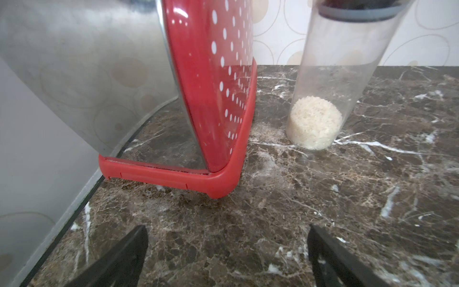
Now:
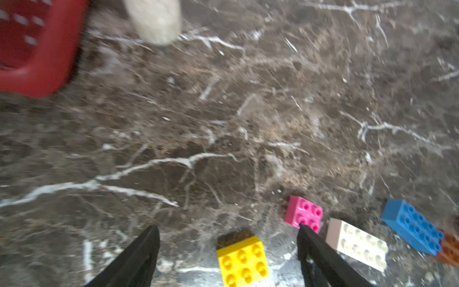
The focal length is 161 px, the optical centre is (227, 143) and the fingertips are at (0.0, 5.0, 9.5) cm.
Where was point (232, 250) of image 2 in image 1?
out of view
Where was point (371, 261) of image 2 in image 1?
out of view
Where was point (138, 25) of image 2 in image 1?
[302, 135]
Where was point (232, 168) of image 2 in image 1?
out of view
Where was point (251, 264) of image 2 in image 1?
out of view
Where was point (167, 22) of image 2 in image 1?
[333, 131]
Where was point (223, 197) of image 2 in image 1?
out of view
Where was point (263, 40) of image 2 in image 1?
[441, 142]
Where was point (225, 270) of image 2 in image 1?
out of view
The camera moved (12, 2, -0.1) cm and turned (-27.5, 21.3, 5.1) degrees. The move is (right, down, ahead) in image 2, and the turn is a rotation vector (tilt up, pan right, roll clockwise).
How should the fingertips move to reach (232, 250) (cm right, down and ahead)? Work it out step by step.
In image 1: out of view, so can't triangulate
Estimated depth ~ 16.9 cm
Right of the camera ~ 0.5 cm
Down from the camera ~ 10.5 cm
Offset = (right, down, depth) - fingertips = (0.5, 10.5, 16.9) - (0.0, 5.0, 9.5) = (0.5, 5.5, 7.4) cm
Would the fingertips close on that exact spot? no
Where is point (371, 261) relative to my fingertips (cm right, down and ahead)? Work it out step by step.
In image 1: out of view, so can't triangulate
Estimated depth ~ 18.8 cm
Right of the camera ~ 17.0 cm
Down from the camera ~ 12.9 cm
Offset = (right, down, depth) - fingertips = (17.0, 12.9, 18.8) - (0.0, 5.0, 9.5) = (17.0, 7.9, 9.3) cm
Would the fingertips close on that exact spot? no
